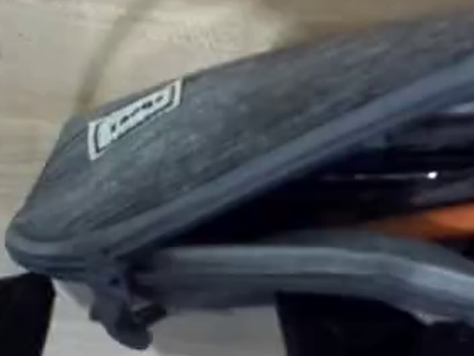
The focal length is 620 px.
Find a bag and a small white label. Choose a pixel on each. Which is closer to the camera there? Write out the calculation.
Bag: pixel (180, 163), depth ~ 19.4 cm
Small white label: pixel (125, 120), depth ~ 21.9 cm
Comparison: 19.4 < 21.9
Closer to the camera: bag
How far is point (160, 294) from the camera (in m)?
0.20
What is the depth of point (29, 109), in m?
0.26
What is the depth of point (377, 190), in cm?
21.6
